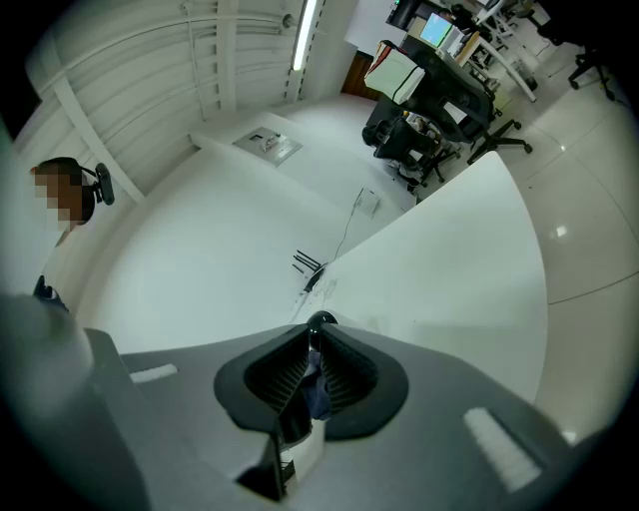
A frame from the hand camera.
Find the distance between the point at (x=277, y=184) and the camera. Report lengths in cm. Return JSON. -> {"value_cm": 134.3}
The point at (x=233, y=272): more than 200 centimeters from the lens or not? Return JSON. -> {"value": false}
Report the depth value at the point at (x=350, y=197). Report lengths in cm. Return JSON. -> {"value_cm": 133.1}
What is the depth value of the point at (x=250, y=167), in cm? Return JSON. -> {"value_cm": 129.8}
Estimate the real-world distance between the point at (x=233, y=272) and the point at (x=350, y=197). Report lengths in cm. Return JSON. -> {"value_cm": 120.1}
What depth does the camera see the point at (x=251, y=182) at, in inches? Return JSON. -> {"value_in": 53.6}
